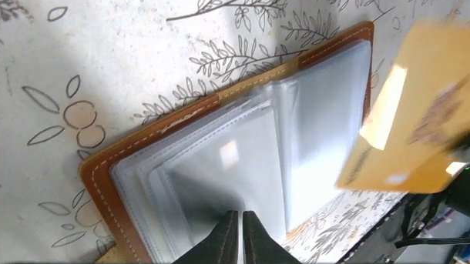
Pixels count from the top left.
The tan credit card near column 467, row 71 sits 10.2 cm from the gripper's fingertips.
